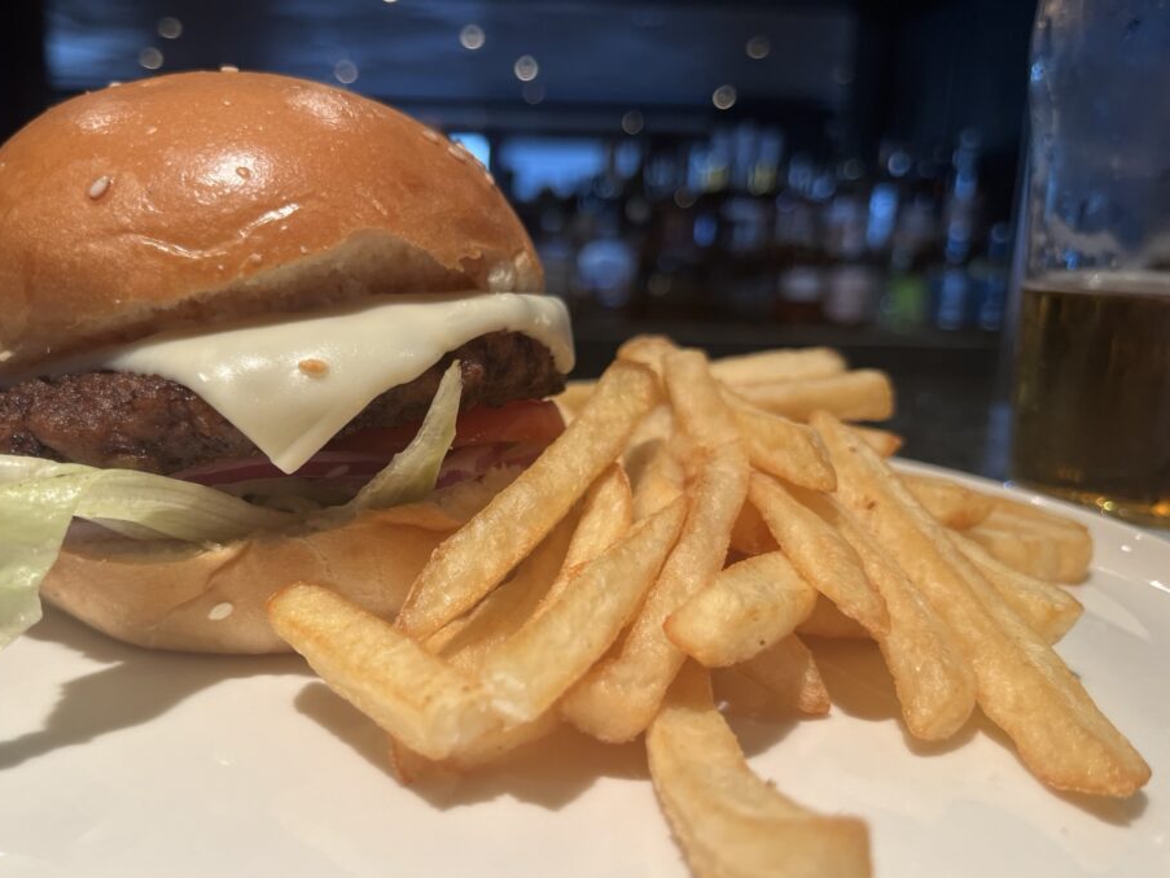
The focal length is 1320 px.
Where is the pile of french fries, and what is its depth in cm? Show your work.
Position in the image: (740, 590)
Edge pixels: (276, 597), (1078, 610)
Apparent size = sqrt((1078 - 276)**2 + (610 - 597)**2) = 802 px
Real size ~ 13.2 cm
Depth = focal length * real size / apparent size = 1320 * 13.2 / 802 = 21.7 cm
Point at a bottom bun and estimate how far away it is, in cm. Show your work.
Position in the image: (252, 575)
Edge pixels: (53, 603), (503, 484)
Apparent size = sqrt((503 - 53)**2 + (603 - 484)**2) = 465 px
Real size ~ 8.7 cm
Depth = focal length * real size / apparent size = 1320 * 8.7 / 465 = 24.7 cm
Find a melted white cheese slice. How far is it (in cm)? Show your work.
Position in the image: (347, 362)
Edge pixels: (88, 366), (566, 318)
Apparent size = sqrt((566 - 88)**2 + (366 - 318)**2) = 480 px
Real size ~ 8.5 cm
Depth = focal length * real size / apparent size = 1320 * 8.5 / 480 = 23.4 cm
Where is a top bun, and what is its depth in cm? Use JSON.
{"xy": [217, 214], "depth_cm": 23.4}
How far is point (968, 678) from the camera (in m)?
0.214
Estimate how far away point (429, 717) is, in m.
0.186
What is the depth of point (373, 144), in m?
0.252
